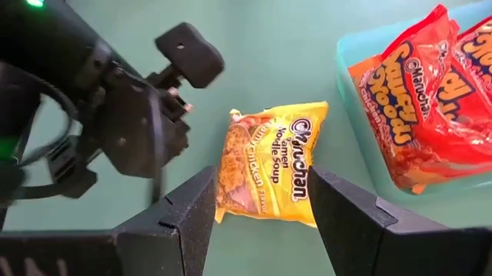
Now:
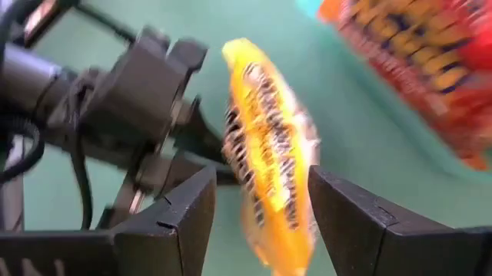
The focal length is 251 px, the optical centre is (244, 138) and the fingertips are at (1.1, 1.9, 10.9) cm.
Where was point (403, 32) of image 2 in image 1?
[390, 106]
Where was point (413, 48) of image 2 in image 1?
[392, 116]
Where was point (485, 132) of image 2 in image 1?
[408, 173]
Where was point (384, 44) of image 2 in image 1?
[378, 107]
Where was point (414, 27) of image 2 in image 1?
[396, 106]
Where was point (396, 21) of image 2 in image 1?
[388, 98]
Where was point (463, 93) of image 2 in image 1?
[406, 149]
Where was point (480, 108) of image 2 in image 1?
[410, 158]
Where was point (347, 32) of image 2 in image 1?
[362, 91]
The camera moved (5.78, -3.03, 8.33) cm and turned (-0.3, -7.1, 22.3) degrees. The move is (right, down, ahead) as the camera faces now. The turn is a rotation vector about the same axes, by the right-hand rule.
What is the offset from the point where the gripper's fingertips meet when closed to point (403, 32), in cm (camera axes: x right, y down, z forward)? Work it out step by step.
In image 1: (390, 106)
Lens distortion: small
Without the rotation = (390, 106) rotated by (0.3, 7.1, -22.3) degrees = (408, 38)
Disparity in y = 38 - 32 = 6 px, too small to triangulate
Depth ~ 12.1 cm
Right of the camera ~ 7.8 cm
Down from the camera ~ -5.2 cm
Offset = (right, down, depth) - fingertips = (7.8, -5.2, 12.1) - (1.1, 1.9, 10.9) = (6.7, -7.1, 1.2) cm
Is that point where the fingertips would close? no
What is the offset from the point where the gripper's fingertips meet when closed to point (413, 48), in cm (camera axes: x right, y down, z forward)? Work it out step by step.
In image 1: (392, 116)
Lens distortion: small
Without the rotation = (392, 116) rotated by (0.3, 7.1, -22.3) degrees = (415, 47)
Disparity in x = 415 - 413 = 2 px, too small to triangulate
Depth ~ 12.5 cm
Right of the camera = (x - centre x) * depth / focal length = (413 - 244) * 12.5 / 251 = 8.4 cm
Down from the camera = (y - centre y) * depth / focal length = (48 - 138) * 12.5 / 251 = -4.5 cm
Offset = (right, down, depth) - fingertips = (8.4, -4.5, 12.5) - (1.1, 1.9, 10.9) = (7.3, -6.4, 1.6) cm
Is that point where the fingertips would close? no
